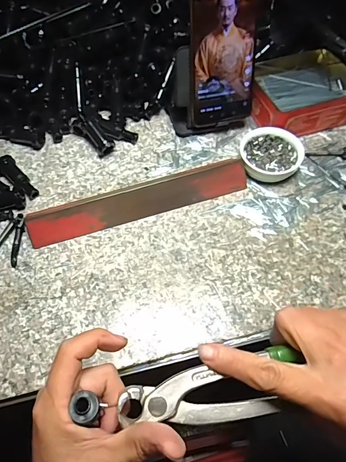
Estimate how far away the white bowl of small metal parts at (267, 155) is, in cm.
43.3
